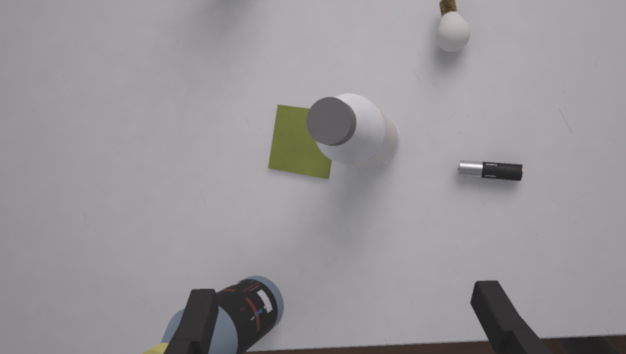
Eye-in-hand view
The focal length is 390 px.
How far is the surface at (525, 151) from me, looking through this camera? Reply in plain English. The camera is 33.5 centimeters from the surface at (525, 151).
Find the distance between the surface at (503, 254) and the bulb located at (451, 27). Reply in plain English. I get 20.1 centimeters.
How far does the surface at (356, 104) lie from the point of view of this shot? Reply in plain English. Estimated at 26.8 centimeters.
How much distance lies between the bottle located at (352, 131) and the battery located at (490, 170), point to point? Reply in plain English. About 15.2 centimeters.
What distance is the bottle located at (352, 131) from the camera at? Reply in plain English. Somewhere near 25.0 centimeters.
